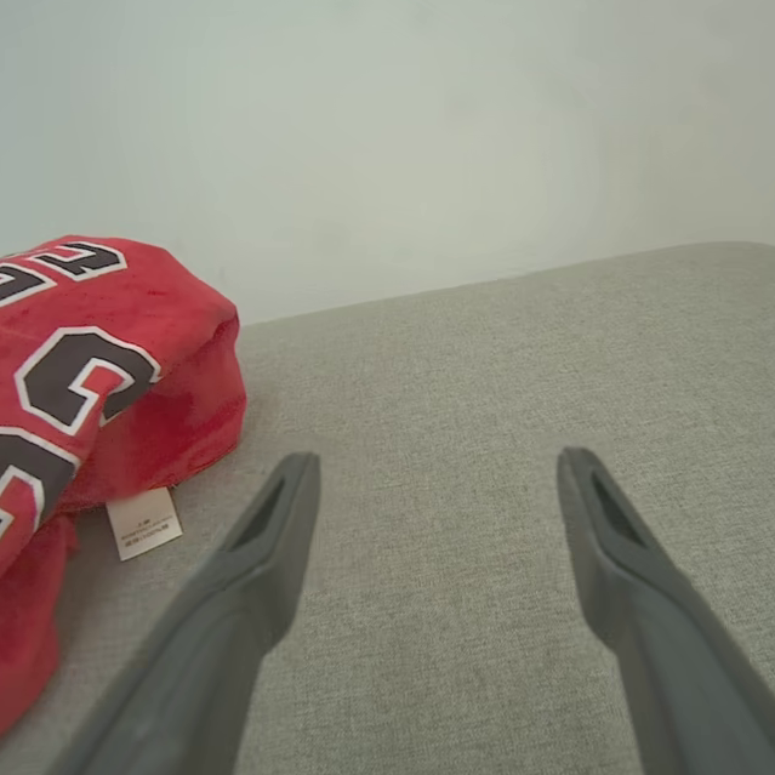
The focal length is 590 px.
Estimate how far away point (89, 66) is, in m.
0.484
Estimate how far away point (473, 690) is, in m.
0.190
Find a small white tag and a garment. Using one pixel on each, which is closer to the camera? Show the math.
Small white tag: at (143, 517), depth ≈ 26.3 cm
Garment: at (46, 408), depth ≈ 19.8 cm
Depths: 19.8 < 26.3
Closer to the camera: garment
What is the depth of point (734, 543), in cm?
22.1
